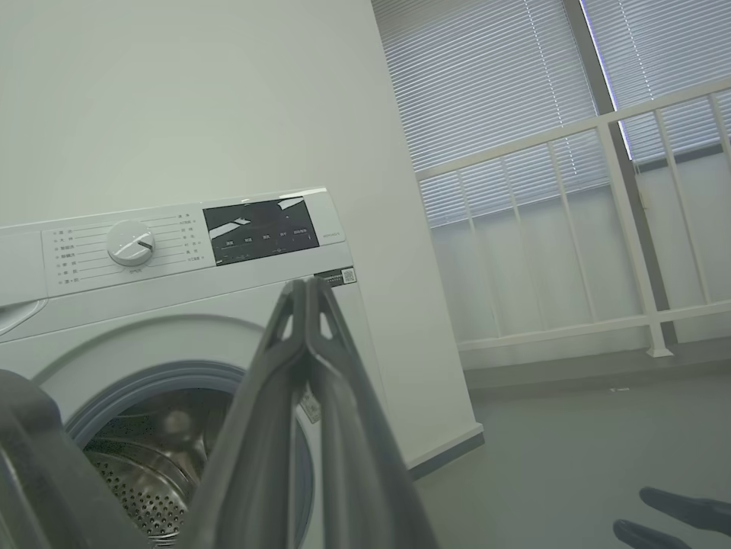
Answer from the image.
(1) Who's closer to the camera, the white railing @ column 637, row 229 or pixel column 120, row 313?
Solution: Pixel column 120, row 313.
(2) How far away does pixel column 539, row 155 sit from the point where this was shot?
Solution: 182.4 centimetres.
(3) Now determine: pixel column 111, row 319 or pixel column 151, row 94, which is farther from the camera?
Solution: Pixel column 151, row 94.
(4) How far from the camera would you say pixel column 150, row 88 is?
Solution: 93.6 centimetres.
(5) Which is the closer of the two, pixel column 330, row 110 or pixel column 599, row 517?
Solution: Pixel column 599, row 517.
